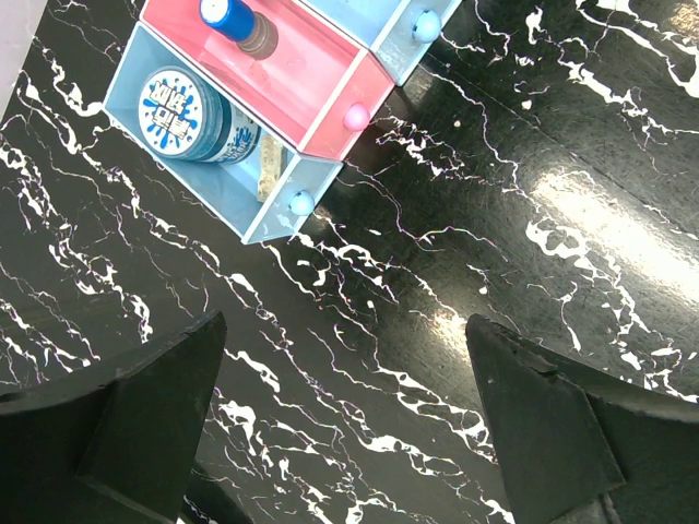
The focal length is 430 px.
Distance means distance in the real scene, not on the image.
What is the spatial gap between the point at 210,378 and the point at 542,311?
25.6 centimetres

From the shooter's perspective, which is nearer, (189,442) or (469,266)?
(189,442)

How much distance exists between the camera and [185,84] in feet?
0.972

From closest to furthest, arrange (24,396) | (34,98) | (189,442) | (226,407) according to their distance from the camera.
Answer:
(24,396) < (189,442) < (226,407) < (34,98)

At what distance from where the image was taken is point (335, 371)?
1.213ft

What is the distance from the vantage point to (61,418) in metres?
0.065

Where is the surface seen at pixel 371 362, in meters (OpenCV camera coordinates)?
(0.017, 0.081, 0.358)

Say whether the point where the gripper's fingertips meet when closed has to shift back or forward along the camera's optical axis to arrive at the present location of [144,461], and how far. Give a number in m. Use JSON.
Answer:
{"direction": "back", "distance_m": 0.057}

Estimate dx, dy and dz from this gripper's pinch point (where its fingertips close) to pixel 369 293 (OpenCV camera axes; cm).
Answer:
(1.7, 0.3, 20.3)

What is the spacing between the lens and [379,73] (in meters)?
0.289

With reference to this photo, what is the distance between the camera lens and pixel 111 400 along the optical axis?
79 millimetres

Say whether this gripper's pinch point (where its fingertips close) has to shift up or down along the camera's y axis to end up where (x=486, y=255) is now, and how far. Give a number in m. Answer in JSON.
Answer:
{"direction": "up", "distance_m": 0.027}

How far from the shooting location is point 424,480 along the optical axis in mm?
355

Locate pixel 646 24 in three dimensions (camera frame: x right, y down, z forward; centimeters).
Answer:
(19.0, -15.5, 27.1)

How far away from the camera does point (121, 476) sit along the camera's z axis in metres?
0.083

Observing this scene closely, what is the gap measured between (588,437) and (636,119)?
11.11 inches

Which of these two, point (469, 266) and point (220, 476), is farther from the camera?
point (220, 476)

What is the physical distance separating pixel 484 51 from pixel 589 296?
0.624 ft

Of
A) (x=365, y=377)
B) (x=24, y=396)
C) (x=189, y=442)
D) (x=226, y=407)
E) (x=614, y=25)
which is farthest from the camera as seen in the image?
(x=226, y=407)

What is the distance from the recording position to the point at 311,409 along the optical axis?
0.382 m

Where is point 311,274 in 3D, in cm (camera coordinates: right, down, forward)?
(-3.4, 0.7, 36.6)

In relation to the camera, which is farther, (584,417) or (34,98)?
(34,98)

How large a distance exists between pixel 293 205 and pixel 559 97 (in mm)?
201

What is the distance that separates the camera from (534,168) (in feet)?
0.990

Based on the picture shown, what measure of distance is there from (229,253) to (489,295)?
0.229 metres

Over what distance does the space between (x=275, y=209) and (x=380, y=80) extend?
0.383ft

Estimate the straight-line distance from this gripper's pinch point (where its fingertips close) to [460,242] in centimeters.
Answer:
19.8
